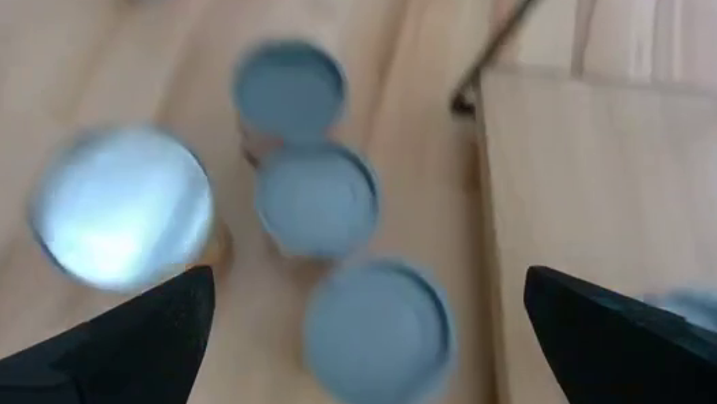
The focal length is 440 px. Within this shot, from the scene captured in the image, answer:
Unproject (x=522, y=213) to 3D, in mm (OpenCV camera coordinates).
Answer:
(93, 7, 258)

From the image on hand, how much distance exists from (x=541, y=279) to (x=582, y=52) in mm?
329

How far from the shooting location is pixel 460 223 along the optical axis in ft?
0.978

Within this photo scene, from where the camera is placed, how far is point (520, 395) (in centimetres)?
22.6

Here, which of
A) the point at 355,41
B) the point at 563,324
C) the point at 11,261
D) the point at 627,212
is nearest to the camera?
the point at 563,324

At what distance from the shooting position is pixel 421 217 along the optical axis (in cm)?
29.4

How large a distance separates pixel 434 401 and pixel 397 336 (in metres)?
0.094

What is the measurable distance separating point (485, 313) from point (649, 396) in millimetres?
216

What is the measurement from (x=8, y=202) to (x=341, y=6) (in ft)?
0.847

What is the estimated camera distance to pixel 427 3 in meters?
0.352

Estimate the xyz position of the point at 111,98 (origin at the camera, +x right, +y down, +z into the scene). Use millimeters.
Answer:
(-160, -67, 277)

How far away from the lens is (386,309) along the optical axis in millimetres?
194

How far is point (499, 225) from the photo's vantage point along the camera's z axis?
25.2 centimetres

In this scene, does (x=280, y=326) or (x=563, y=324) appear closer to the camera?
(x=563, y=324)

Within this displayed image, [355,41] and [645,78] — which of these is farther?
[645,78]

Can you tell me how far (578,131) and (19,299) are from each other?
0.342m

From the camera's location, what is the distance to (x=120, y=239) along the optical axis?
162mm

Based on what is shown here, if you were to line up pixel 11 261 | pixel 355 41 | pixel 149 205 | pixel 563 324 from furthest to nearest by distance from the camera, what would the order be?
pixel 355 41, pixel 11 261, pixel 149 205, pixel 563 324

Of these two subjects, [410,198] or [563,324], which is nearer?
[563,324]

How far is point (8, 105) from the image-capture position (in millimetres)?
262

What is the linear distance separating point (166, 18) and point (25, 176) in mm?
140

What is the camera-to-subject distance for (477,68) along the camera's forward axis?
284 mm

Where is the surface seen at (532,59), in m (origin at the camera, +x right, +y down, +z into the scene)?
(0.136, -0.111, 0.354)
